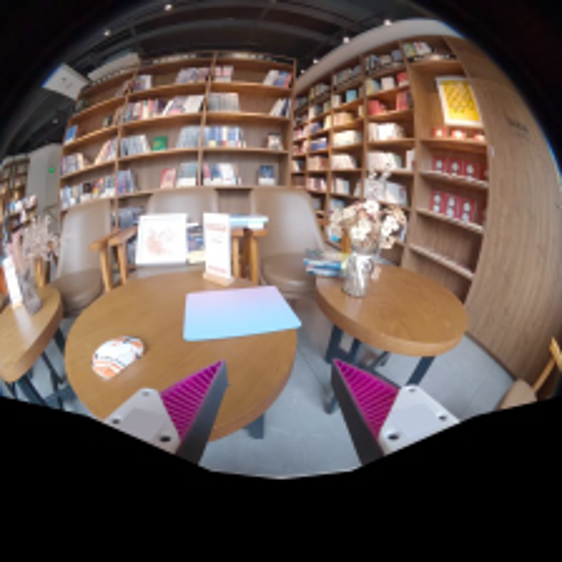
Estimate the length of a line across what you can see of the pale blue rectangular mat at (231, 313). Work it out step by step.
Actual size ≈ 25.8 cm
Opposite edges: (184, 318), (289, 307)
Apparent size = √((289 − 184)² + (318 − 307)²) = 106 px
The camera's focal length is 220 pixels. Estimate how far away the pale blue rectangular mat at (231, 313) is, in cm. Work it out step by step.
Distance = focal length × actual size ÷ apparent size = 220 × 25.8 ÷ 106 = 53.5 cm
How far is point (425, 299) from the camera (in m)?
0.644
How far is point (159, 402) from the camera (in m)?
0.083
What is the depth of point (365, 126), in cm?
204.0
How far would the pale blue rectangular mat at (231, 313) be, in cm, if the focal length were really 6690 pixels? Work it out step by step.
Distance = focal length × actual size ÷ apparent size = 6690 × 25.8 ÷ 106 = 1628.3 cm
